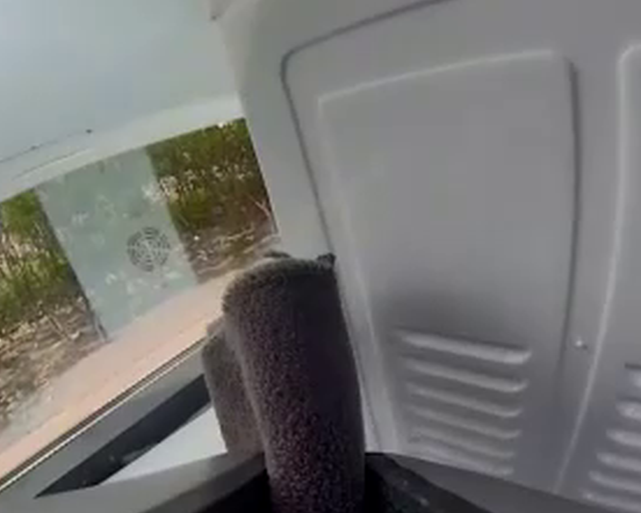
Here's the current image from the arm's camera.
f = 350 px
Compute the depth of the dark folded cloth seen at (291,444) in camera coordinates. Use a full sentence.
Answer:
The dark folded cloth seen at (291,444) sits 84 mm from the camera.
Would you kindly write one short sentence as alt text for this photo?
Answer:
A dark, fuzzy folded cloth stands in front of a white panel, with greenery visible through glass on the left.
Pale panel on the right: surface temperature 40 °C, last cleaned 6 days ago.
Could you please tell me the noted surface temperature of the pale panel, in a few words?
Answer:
40 °C
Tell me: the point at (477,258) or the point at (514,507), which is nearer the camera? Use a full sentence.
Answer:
Comparing the point at (477,258) and the point at (514,507), the smaller distance from the camera belongs to the point at (514,507).
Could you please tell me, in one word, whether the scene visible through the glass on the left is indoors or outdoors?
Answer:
Outdoors
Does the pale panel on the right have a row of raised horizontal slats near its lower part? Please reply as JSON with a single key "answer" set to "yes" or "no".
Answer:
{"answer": "yes"}
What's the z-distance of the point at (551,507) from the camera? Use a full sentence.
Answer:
From the lens, the point at (551,507) is about 59 mm away.
